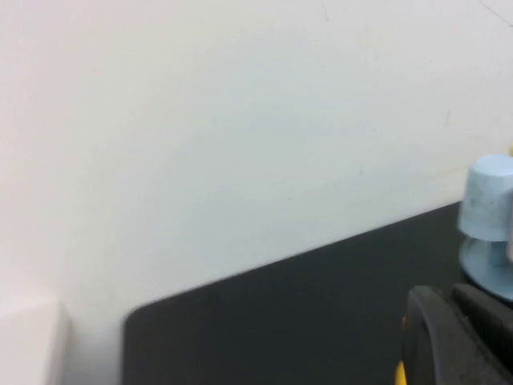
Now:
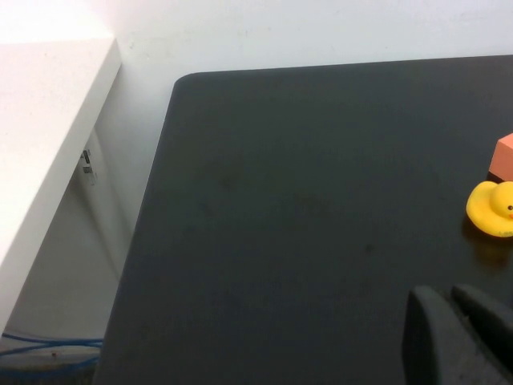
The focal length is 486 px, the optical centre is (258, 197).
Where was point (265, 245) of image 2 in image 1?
out of view
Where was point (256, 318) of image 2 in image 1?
out of view
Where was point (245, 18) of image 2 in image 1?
[173, 248]
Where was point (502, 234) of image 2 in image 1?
out of view
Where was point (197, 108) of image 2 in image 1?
[149, 345]
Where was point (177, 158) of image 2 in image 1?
out of view
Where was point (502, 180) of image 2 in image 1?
hidden
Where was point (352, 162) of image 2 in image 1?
[300, 362]
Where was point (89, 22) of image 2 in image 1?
[32, 291]
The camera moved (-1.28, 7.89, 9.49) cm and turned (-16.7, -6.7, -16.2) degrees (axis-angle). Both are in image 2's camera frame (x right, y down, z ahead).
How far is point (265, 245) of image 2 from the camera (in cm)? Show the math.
Same point in image 1: out of view, so can't triangulate
Estimated depth: about 44.4 cm
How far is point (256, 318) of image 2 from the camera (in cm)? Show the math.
Same point in image 1: out of view, so can't triangulate
Estimated depth: about 38.5 cm
